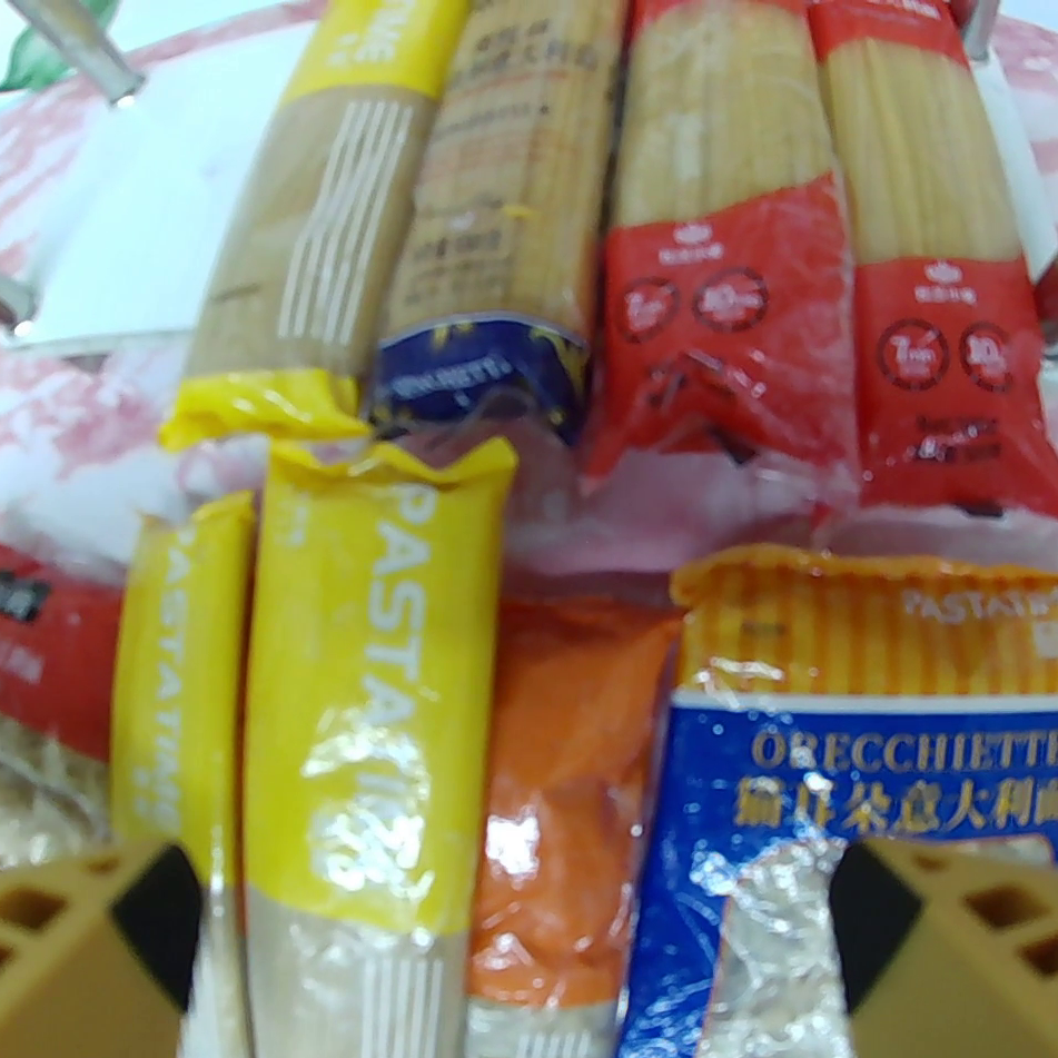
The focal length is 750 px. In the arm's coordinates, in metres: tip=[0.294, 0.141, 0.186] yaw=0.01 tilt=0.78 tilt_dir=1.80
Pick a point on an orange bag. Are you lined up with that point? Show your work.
Orange bag: at (576, 666)
Spot straight below the gripper: (616, 813)
Error right in the image ≈ -0.012 m
Error up in the image ≈ 0.049 m
Image right, in the arm's axes = (cos(yaw), sin(yaw)) = (cos(0.01), sin(0.01)) = (1.000, 0.010)
Image up, in the arm's axes = (-sin(yaw), cos(yaw)) = (-0.010, 1.000)
Move = error right × image right + error up × image up = -0.012 × (1.000, 0.010) + 0.049 × (-0.010, 1.000) = (-0.012, 0.049) m
Goal = tip + move = (0.294, 0.141) + (-0.012, 0.049) = (0.282, 0.190) m
Distance to move = √((-0.012)² + 0.049²) = 0.050 m
Lined up (within 0.02 m)? 0.050 ≥ 0.02, so no
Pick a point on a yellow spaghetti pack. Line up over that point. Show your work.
Yellow spaghetti pack: at (190, 575)
Spot straight below the gripper: (616, 813)
Error right in the image ≈ -0.154 m
Error up in the image ≈ 0.083 m
Image right, in the arm's axes = (cos(yaw), sin(yaw)) = (cos(0.01), sin(0.01)) = (1.000, 0.010)
Image up, in the arm's axes = (-sin(yaw), cos(yaw)) = (-0.010, 1.000)
Move = error right × image right + error up × image up = -0.154 × (1.000, 0.010) + 0.083 × (-0.010, 1.000) = (-0.155, 0.081) m
Goal = tip + move = (0.294, 0.141) + (-0.155, 0.081) = (0.139, 0.222) m
Distance to move = √((-0.155)² + 0.081²) = 0.175 m
Lined up already (within 0.02 m)? 0.175 ≥ 0.02, so no
